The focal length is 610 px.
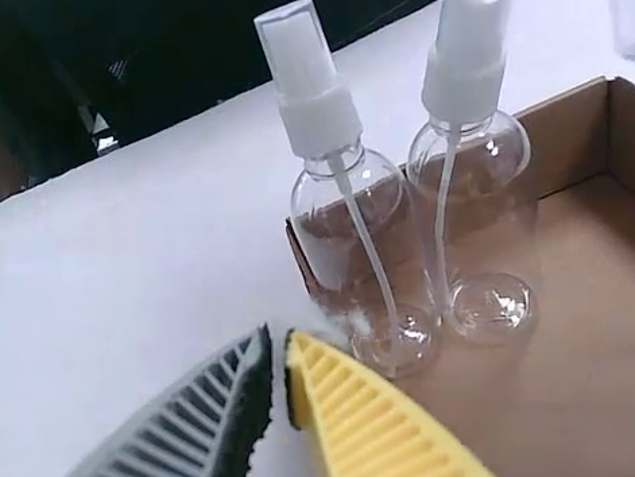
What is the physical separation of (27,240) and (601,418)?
1.143 feet

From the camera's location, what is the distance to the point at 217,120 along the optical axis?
0.44m

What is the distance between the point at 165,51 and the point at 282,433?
47.7 cm

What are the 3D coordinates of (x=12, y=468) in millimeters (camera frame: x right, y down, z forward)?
(-134, 101, 269)

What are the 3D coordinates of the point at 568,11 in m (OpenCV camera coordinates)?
(0.166, -0.151, 0.405)

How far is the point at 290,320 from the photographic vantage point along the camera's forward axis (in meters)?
0.28

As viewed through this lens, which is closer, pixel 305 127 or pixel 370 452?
pixel 370 452

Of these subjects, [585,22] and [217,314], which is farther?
[585,22]

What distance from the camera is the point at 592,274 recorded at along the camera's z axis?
25.5cm

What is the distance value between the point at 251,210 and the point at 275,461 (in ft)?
0.51

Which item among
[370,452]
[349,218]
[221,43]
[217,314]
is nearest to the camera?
[370,452]

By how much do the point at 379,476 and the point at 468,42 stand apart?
0.390ft

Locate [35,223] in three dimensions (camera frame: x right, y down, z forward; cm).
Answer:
(-19.1, -1.1, 41.1)

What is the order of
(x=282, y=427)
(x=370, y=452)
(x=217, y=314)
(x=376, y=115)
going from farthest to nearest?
(x=376, y=115), (x=217, y=314), (x=282, y=427), (x=370, y=452)

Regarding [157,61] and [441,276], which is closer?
[441,276]

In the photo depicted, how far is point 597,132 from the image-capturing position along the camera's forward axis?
0.28 metres

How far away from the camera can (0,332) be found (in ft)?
1.11

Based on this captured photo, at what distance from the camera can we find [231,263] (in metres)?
0.32

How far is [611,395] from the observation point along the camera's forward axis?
0.716ft

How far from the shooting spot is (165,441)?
0.324 feet

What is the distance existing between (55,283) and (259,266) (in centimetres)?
13.0

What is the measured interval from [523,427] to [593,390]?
2.9 centimetres

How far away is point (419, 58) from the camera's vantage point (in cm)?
41.9
